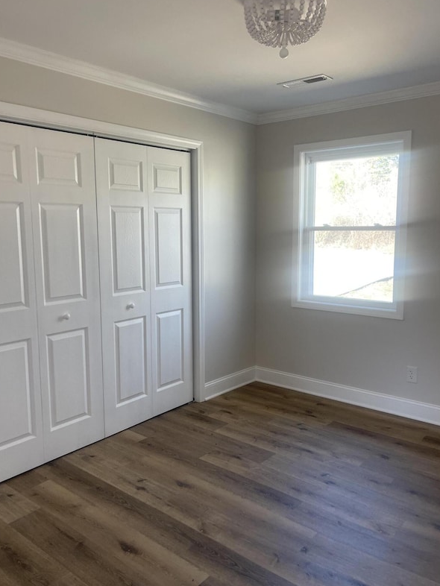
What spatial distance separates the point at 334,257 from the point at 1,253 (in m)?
2.57

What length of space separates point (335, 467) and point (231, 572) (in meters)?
1.10

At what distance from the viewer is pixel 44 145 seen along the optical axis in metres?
2.74

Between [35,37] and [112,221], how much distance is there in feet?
3.78

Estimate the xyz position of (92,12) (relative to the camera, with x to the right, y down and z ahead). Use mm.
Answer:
(-581, -1282, 2124)

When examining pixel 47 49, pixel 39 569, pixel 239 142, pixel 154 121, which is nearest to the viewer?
pixel 39 569

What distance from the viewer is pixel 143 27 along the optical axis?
2.29 meters

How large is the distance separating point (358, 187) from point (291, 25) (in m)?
2.00

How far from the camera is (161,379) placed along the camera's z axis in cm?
368

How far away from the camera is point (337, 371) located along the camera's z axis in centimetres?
399

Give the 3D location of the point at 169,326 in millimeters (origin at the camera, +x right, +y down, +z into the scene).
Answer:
(-395, 265, 3698)

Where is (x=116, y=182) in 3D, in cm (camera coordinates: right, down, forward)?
(-70, -75, 316)

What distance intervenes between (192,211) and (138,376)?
4.42 ft

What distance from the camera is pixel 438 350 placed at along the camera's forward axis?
11.3 ft

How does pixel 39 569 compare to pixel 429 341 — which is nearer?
pixel 39 569

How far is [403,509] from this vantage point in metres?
2.49

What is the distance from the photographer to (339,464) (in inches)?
116

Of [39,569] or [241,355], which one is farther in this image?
[241,355]

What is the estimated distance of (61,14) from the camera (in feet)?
7.04

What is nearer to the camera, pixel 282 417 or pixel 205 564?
pixel 205 564

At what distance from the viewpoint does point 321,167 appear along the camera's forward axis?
3980 mm

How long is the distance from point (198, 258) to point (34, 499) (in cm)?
203

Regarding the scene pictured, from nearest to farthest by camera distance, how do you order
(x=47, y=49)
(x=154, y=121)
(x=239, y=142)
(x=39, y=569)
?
(x=39, y=569), (x=47, y=49), (x=154, y=121), (x=239, y=142)
